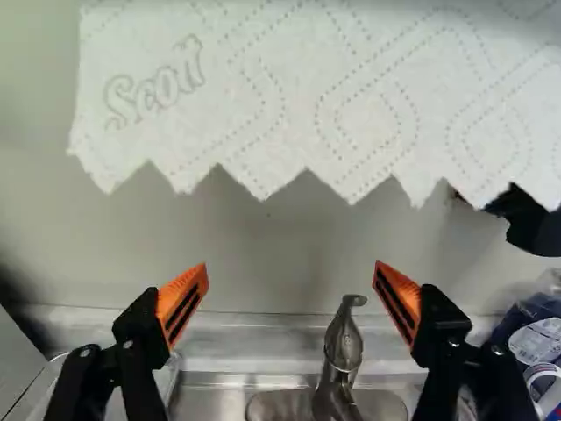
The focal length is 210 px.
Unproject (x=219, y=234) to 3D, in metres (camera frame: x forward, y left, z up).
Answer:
(0.306, 0.100, -0.022)

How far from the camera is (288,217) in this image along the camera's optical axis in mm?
294

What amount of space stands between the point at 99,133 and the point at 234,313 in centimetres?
38.6

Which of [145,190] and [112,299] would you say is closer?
[145,190]

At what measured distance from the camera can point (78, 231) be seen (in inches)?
11.81

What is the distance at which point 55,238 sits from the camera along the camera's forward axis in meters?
0.304

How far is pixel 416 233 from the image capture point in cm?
31.1

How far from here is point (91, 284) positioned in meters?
0.348

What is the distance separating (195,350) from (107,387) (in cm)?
33.0

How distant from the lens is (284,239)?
31.2 cm

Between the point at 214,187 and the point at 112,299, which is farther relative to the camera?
the point at 112,299

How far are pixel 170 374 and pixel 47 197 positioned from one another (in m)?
0.335

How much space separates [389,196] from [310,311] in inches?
9.70

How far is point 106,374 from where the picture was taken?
0.104 metres

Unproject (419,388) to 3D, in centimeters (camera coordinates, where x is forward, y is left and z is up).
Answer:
(37.1, -23.6, -30.4)

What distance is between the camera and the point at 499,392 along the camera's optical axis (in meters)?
0.082

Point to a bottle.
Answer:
(536, 337)

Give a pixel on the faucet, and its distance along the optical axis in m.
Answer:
[341,352], 0.251 m

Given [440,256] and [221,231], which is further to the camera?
[440,256]
